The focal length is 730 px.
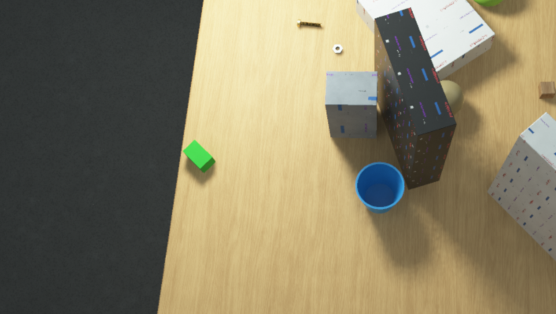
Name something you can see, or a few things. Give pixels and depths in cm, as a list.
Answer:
- box [411,99]: 105.3 cm
- cube [546,89]: 131.5 cm
- cup [379,187]: 131.9 cm

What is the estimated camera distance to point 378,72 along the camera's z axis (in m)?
1.232

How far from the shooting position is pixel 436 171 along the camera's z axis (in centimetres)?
124.6

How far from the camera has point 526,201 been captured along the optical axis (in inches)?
45.84

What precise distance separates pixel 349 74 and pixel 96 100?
1.165 metres

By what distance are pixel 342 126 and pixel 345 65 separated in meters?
0.159

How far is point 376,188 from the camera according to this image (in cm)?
131.9

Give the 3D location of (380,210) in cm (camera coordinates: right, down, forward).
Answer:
(17.5, 9.2, 125.5)

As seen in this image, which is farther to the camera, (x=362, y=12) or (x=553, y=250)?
(x=362, y=12)

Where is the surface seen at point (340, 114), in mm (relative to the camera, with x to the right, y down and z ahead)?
(107, -73, 1243)

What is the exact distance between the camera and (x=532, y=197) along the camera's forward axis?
1132 mm

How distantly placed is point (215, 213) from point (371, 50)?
1.412ft

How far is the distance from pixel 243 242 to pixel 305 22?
0.447 m

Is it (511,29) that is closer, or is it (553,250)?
(553,250)

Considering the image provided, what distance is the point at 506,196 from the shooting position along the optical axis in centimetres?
123.0

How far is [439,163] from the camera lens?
1205 millimetres

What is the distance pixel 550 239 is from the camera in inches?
47.12
